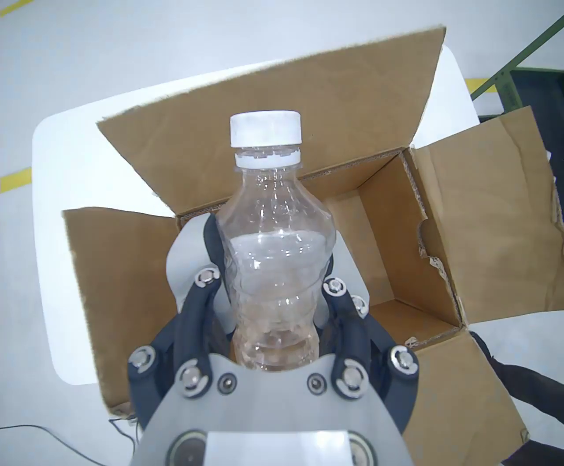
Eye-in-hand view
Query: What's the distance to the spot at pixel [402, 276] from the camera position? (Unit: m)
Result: 0.341 metres
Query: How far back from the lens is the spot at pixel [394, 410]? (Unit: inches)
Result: 2.4 inches
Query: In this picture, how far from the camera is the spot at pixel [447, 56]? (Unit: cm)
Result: 43.6 centimetres
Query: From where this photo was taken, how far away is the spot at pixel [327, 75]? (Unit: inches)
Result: 6.6 inches
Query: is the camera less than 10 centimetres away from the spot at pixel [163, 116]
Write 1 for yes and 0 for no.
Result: 0
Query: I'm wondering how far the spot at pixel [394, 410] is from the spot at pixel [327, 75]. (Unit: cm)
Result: 21.5 centimetres
